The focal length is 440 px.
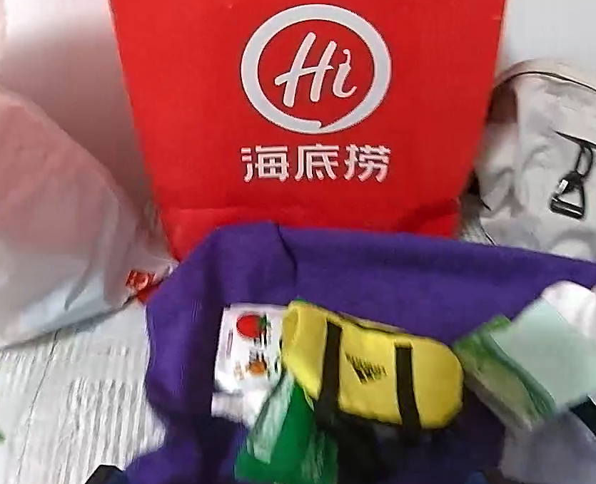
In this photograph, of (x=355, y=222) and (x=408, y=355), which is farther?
(x=355, y=222)

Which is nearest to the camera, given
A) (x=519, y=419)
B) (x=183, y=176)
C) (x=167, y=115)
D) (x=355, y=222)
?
(x=519, y=419)

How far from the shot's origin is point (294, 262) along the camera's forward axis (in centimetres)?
32.3

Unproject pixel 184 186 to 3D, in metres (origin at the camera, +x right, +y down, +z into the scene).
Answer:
(-0.078, -0.041, 0.298)

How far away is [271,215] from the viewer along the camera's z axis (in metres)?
0.32

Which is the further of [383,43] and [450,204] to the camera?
[450,204]

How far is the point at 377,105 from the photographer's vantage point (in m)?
0.26

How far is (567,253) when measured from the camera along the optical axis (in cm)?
31.9

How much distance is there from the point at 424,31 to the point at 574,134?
163 mm

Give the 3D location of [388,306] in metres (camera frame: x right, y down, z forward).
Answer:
(0.065, 0.045, 0.308)

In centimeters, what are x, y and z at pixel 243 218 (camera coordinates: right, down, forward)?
(-3.9, -1.8, 31.7)

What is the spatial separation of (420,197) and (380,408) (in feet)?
0.51

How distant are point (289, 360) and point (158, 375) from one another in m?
0.08

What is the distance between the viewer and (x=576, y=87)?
0.936ft

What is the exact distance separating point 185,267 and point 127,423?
0.11m

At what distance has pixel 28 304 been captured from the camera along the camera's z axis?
0.25 metres

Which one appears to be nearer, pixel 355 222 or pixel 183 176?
pixel 183 176

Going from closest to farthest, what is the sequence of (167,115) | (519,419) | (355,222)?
1. (519,419)
2. (167,115)
3. (355,222)

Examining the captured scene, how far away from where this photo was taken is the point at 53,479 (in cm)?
20.7

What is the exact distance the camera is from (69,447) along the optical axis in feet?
0.74

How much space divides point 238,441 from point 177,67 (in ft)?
0.72

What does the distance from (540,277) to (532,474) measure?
16.1 cm

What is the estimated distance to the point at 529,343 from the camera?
229 millimetres
